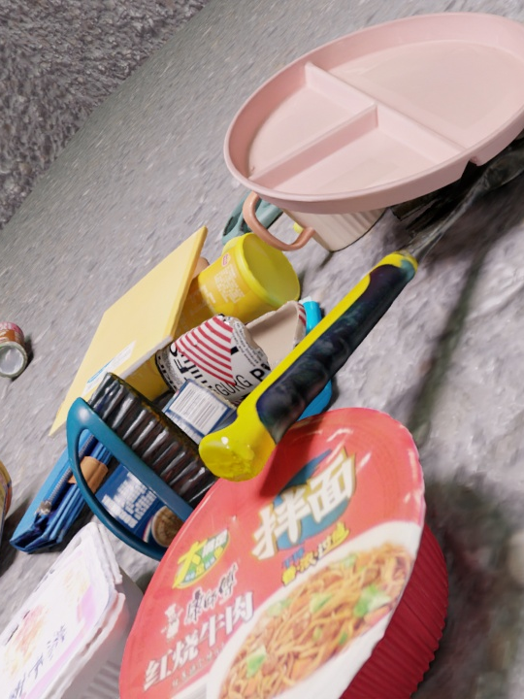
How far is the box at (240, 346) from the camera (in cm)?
67.3
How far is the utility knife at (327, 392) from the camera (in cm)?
65.6
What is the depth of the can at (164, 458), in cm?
60.6
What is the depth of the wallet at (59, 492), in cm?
82.0
